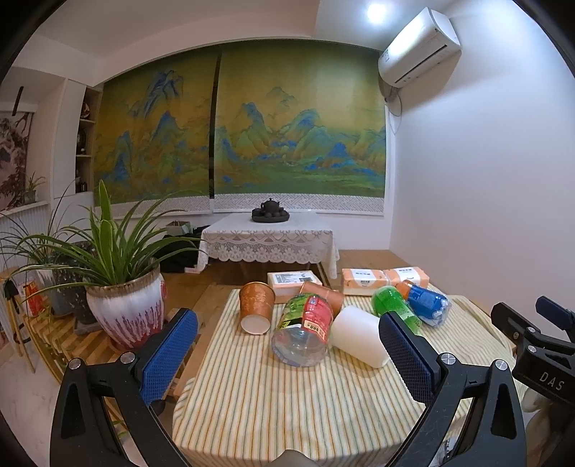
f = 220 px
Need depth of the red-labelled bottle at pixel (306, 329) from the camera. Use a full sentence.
The red-labelled bottle at pixel (306, 329) lies at roughly 11.1 inches from the camera.

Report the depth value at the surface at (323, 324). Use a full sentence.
From the lens, the surface at (323, 324) is about 12.1 inches away.

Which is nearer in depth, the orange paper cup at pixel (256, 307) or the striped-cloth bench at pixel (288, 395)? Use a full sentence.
Measured from the camera, the closer of the orange paper cup at pixel (256, 307) and the striped-cloth bench at pixel (288, 395) is the striped-cloth bench.

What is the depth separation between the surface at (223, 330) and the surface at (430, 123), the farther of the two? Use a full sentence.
Taking the surface at (223, 330) as the reference, the surface at (430, 123) is farther away by 29.0 inches.

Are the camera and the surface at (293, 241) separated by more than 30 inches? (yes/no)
yes

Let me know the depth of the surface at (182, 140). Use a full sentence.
In camera coordinates, the surface at (182, 140) has a depth of 63.6 inches.

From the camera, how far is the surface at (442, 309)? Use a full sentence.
Measured from the camera, the surface at (442, 309) is 13.5 inches away.

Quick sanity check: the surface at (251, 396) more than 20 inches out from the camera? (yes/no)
no

